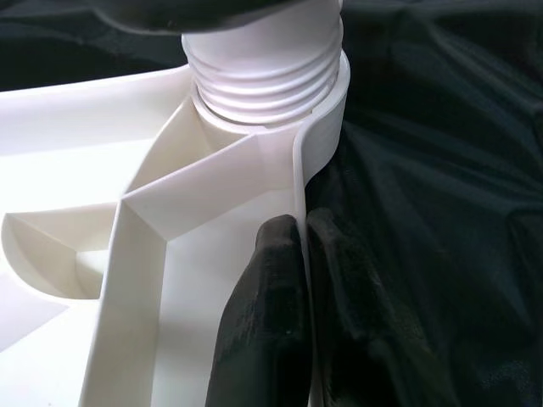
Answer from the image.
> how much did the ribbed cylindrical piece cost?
Can't tell its cost from a photo.
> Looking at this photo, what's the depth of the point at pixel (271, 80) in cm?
9.9 centimeters.
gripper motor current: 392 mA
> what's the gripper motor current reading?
The gripper motor current reads 392 mA.
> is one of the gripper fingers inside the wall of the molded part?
Yes, one is
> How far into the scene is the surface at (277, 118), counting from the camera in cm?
11.2 centimeters.
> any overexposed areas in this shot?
Yes, parts at the left
